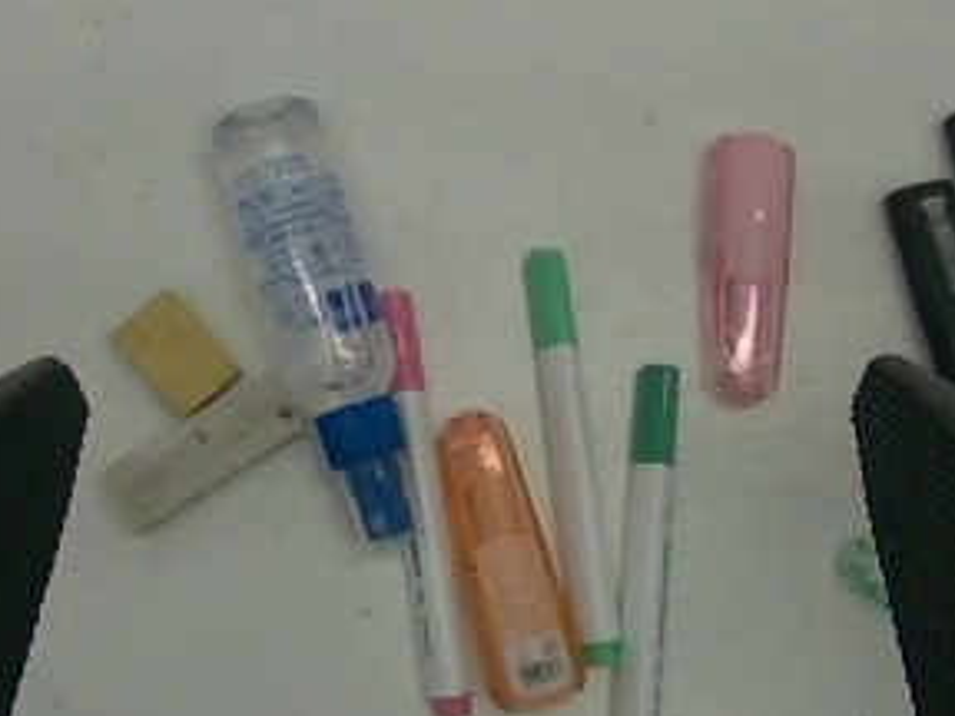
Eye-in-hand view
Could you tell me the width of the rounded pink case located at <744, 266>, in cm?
It measures about 2.6 cm.

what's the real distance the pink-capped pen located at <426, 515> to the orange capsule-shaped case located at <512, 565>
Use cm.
Just about 2.8 cm.

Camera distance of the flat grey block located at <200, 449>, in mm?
I'd say 360 mm.

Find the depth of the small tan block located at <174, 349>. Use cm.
About 36.5 cm from the camera.

